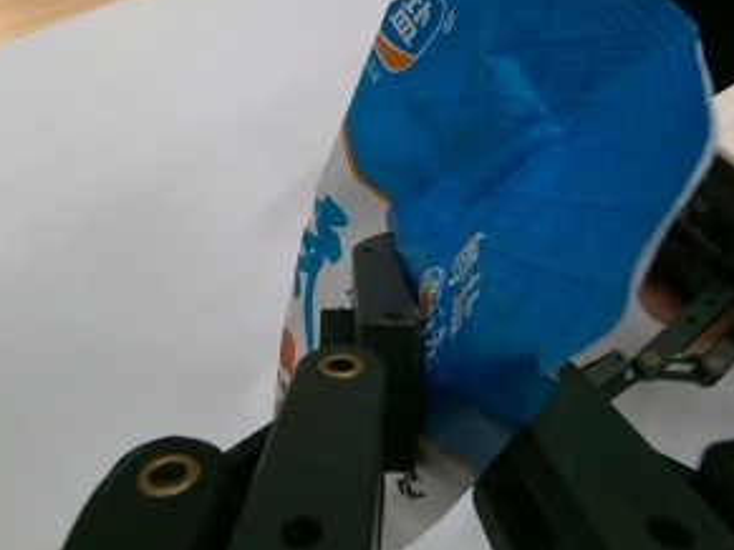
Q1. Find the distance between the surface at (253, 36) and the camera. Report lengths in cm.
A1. That's 40.2 centimetres.

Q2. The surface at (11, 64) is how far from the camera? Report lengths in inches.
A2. Estimated at 12.7 inches.

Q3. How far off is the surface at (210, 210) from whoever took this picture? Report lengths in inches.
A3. 12.3 inches or so.

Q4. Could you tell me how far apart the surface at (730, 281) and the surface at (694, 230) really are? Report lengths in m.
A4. roughly 0.024 metres

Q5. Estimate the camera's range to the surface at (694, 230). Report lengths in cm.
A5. 22.6 centimetres from the camera.

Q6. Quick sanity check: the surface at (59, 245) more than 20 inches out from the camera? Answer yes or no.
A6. no

